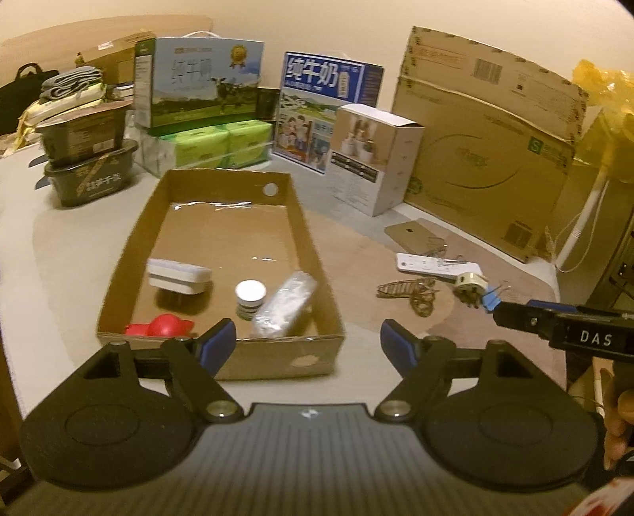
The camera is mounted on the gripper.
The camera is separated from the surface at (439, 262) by 0.438 m.
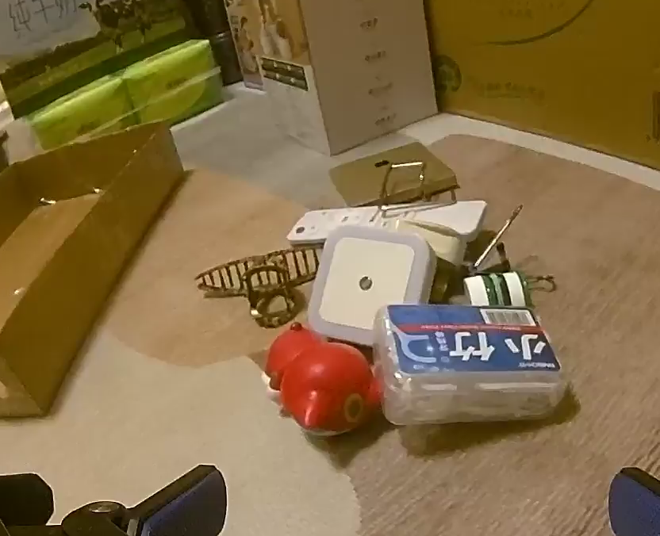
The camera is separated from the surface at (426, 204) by 0.416 m.
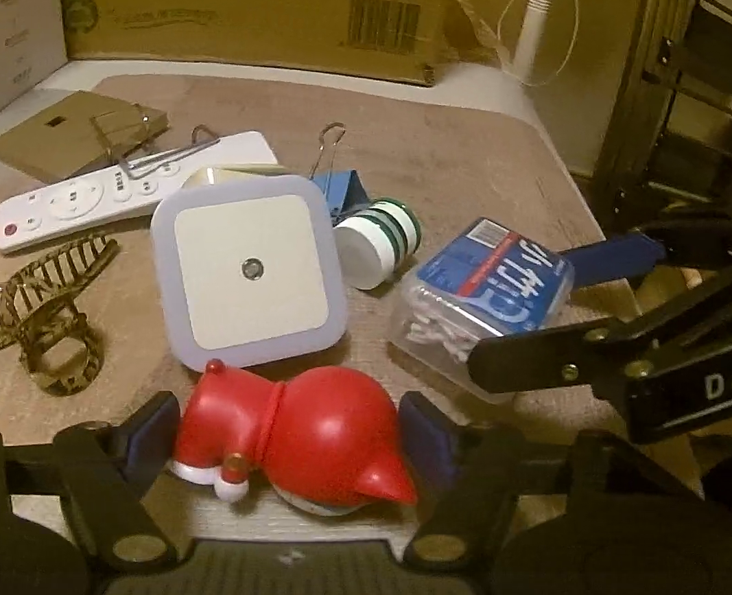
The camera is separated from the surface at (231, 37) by 0.364 m.
